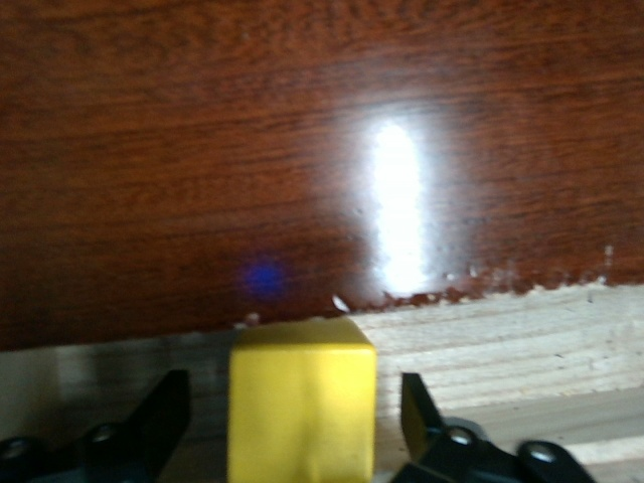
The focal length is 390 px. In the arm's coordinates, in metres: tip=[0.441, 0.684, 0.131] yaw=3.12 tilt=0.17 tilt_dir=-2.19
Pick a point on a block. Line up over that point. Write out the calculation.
Block: at (303, 404)
Going straight down, the gripper lands at: (298, 384)
Offset right in the picture ≈ 0.000 m
Offset up in the picture ≈ 0.005 m, after correcting for the viewing angle (in raw pixels, the point is below the landing spot)
Picture right, in the arm's axes = (cos(yaw), sin(yaw)) = (cos(3.12), sin(3.12)) = (-1.000, 0.022)
Picture up, in the arm's axes = (-sin(yaw), cos(yaw)) = (-0.022, -1.000)
Move = offset right × picture right + offset up × picture up = 0.000 × (-1.000, 0.022) + 0.005 × (-0.022, -1.000) = (0.000, -0.005) m
Goal = tip + move = (0.441, 0.684) + (0.000, -0.005) = (0.441, 0.679) m
Length of the move = √(0.000² + (-0.005)²) = 0.005 m
Lined up to begin with (within 0.02 m)? 0.005 < 0.02, so yes
